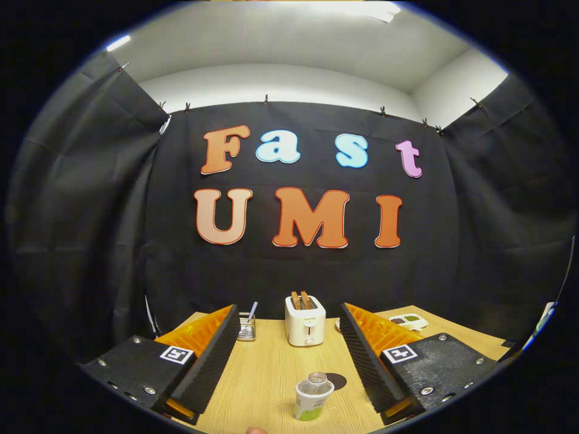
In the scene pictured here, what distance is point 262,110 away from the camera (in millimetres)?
1079

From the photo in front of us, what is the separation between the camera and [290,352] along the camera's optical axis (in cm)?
47.9

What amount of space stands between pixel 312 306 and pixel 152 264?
0.814 m

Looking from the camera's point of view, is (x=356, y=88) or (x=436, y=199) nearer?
(x=436, y=199)

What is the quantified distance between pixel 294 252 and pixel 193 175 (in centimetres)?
69.6

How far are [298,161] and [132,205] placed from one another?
90.1cm

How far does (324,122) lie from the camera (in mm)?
1066

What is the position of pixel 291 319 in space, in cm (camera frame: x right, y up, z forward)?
(0.4, -37.4, 55.0)

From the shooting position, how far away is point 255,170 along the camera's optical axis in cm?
95.8

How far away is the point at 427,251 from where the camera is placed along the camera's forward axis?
3.077 ft

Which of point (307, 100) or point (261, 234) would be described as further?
point (307, 100)

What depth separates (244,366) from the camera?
39.3 centimetres

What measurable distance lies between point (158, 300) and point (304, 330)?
775 millimetres

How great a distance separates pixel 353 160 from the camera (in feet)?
3.296

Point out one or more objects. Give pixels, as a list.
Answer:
- bench (268, 374)
- cup (312, 401)

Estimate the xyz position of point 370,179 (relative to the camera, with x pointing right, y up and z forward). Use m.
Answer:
(0.432, 0.236, 0.988)

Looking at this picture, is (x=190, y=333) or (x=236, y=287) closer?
(x=190, y=333)

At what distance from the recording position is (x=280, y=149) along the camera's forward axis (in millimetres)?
993
